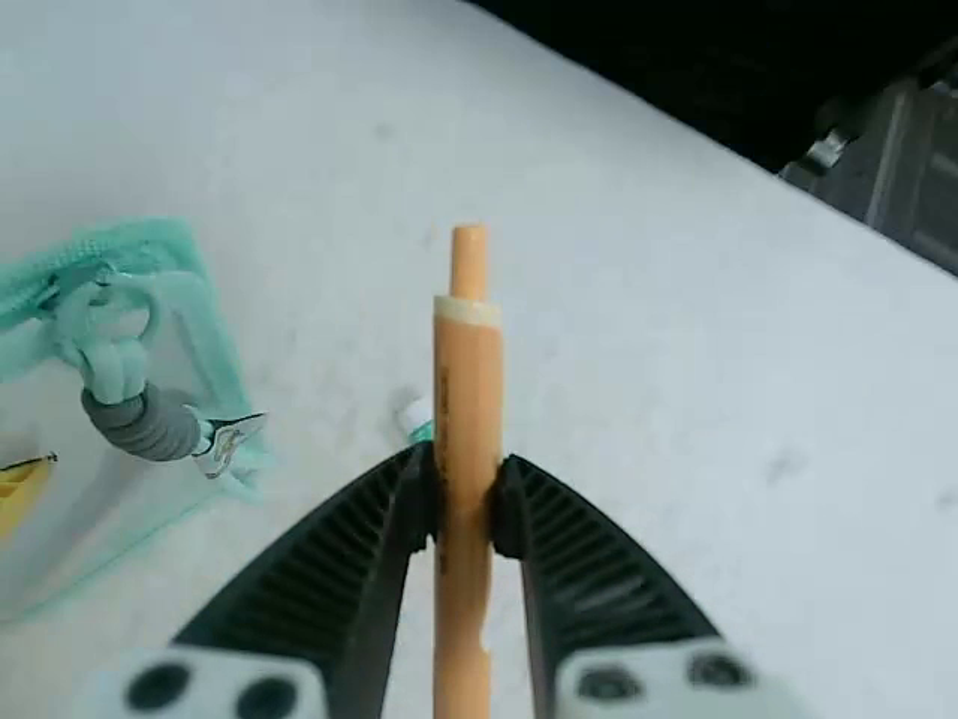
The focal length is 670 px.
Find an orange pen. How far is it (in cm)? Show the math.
Location: (466, 450)
Edges: (439, 471), (497, 471)
Span in the image = 497 - 439 = 58 px
Real span: about 1.2 cm
Depth = focal length * real span / span in the image = 670 * 1.2 / 58 = 13.9 cm
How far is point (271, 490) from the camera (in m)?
0.360
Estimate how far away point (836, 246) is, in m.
0.529
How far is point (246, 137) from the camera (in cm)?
43.7
